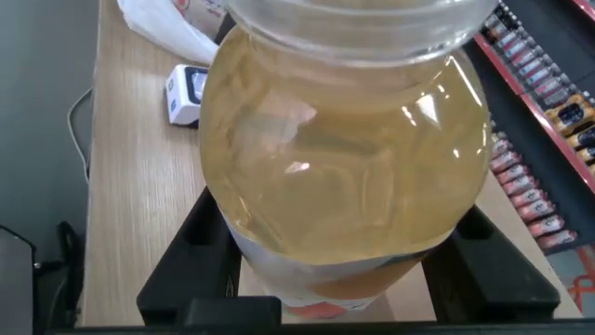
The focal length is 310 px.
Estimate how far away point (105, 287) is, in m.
0.339
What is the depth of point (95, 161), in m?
0.401
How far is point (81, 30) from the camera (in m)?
1.407
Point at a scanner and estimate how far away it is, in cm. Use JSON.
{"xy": [187, 93], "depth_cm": 48.6}
